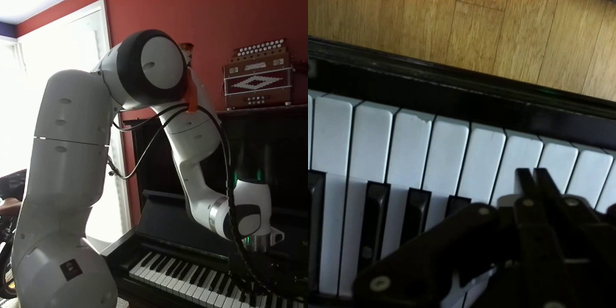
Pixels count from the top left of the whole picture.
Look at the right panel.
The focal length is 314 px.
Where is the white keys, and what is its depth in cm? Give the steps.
Pixel: (412, 141)
Endpoints: (387, 182), (419, 188)
Span in pixels = √((419 - 387)² + (188 - 182)²) = 33 px
Actual span ≈ 2.1 cm
Distance from the camera = focal length × actual span / span in pixels = 314 × 2.1 / 33 = 20.0 cm
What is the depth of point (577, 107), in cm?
21.9
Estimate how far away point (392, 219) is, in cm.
21.2
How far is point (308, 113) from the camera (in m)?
0.187
